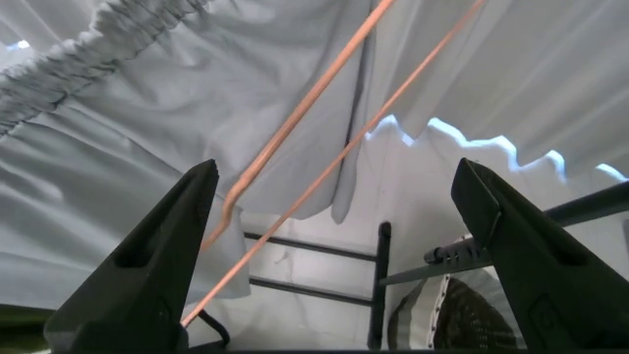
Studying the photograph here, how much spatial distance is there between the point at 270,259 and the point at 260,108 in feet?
2.848

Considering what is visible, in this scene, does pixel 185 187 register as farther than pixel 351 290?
No

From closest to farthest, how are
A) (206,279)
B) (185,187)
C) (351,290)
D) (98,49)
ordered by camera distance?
(185,187)
(98,49)
(206,279)
(351,290)

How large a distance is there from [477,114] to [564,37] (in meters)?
0.379

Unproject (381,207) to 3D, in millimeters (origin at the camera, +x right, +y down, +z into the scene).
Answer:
(246, 119, 1160)

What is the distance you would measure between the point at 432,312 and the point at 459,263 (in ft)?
0.513

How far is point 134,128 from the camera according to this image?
22.9cm

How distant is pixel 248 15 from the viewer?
198mm

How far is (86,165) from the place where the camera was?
215 mm

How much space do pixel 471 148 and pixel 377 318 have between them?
2.479ft

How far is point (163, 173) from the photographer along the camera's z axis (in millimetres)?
261

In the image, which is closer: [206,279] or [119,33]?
[119,33]

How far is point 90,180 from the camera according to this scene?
219 mm

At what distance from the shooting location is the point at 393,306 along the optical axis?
103.3cm

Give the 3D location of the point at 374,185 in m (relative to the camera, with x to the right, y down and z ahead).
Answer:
(0.227, 0.038, 1.194)

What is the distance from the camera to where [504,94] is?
3.295 feet

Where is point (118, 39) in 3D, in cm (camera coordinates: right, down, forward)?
(-10.1, -7.0, 16.3)

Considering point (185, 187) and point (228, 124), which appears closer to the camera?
point (185, 187)

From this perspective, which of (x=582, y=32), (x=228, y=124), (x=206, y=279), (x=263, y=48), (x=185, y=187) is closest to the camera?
(x=185, y=187)

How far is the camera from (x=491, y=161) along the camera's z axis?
4.134ft

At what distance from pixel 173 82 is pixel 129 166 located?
0.243ft

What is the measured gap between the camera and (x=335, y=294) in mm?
1038

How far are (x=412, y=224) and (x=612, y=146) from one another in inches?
27.55
